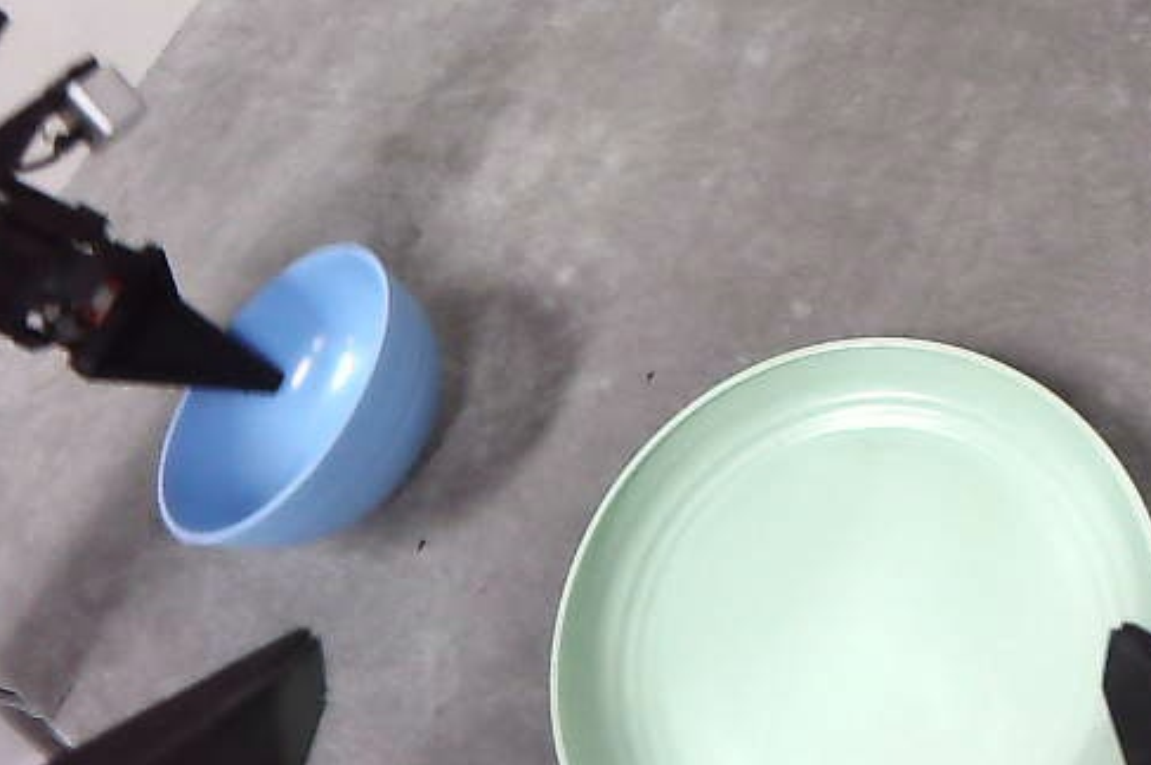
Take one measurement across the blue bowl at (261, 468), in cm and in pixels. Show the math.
Real size: about 12.0 cm
Opposite edges: (225, 544), (395, 279)
Size in the image = sqrt((395 - 225)^2 + (544 - 279)^2) = 315 px
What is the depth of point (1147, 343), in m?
0.351
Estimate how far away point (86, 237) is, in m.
0.410
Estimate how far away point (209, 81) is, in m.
0.730
